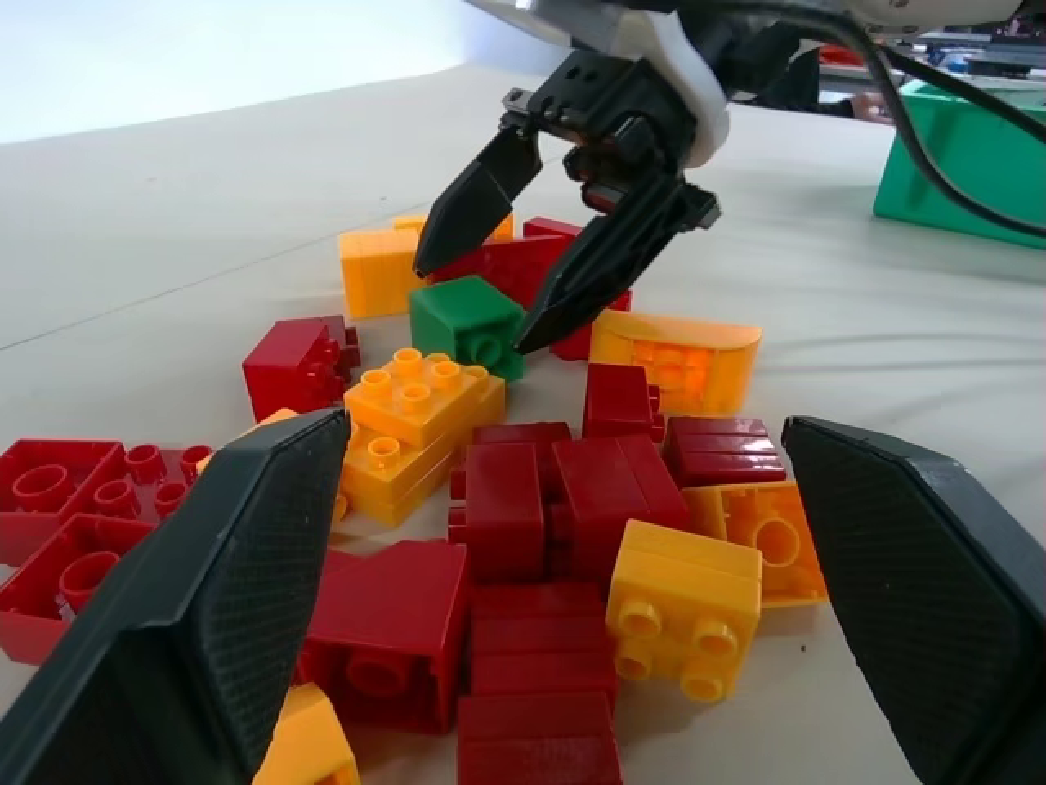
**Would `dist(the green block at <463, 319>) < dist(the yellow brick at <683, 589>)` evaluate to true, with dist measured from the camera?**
no

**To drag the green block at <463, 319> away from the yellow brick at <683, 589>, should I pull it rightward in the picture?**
no

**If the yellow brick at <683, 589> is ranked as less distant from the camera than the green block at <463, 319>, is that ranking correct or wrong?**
correct

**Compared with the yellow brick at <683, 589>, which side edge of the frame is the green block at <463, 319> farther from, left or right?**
right

